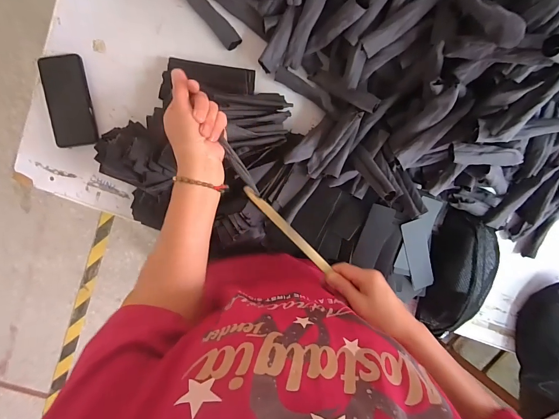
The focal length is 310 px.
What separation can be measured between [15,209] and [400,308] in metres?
1.649

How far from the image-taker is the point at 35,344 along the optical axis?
56.72 inches

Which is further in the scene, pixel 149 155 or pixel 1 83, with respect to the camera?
pixel 1 83

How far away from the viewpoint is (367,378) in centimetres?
26.7

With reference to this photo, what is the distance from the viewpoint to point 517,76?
44.8 centimetres

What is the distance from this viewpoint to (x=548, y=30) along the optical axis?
0.416 metres

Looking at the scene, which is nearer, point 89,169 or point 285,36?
point 285,36

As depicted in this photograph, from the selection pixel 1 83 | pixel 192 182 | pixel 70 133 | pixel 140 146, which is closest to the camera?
pixel 192 182

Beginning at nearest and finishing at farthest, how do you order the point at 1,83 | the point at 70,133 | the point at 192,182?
the point at 192,182 → the point at 70,133 → the point at 1,83

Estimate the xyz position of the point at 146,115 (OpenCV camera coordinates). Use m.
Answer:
(-0.262, -0.185, 0.623)

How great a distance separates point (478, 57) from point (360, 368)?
0.450m

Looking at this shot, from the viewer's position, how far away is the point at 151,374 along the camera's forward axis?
0.894 feet

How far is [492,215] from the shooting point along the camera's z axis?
0.653 m

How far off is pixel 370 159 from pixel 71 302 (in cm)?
156.1

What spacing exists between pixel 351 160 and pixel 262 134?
178 mm

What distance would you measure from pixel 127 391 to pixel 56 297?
5.046ft

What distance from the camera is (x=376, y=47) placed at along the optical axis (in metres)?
0.531

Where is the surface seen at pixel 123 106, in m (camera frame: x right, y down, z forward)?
(-0.306, -0.203, 0.622)

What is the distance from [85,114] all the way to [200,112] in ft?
1.133

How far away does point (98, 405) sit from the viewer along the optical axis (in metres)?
0.240

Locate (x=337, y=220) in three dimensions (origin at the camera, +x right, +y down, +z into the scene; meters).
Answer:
(0.117, 0.022, 0.636)

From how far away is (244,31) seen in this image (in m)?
0.611

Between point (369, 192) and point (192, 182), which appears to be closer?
point (192, 182)
